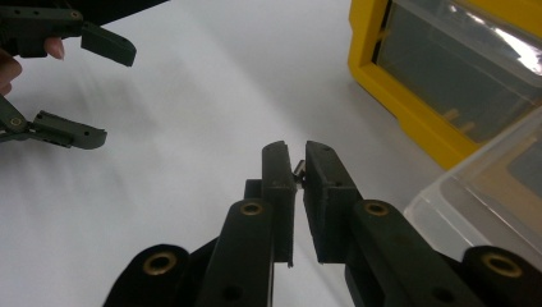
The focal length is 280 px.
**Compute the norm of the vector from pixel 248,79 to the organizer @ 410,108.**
Roughly 15.3 cm.

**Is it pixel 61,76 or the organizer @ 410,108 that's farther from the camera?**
Pixel 61,76, by depth.

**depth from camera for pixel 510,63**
Approximately 14.3 cm.

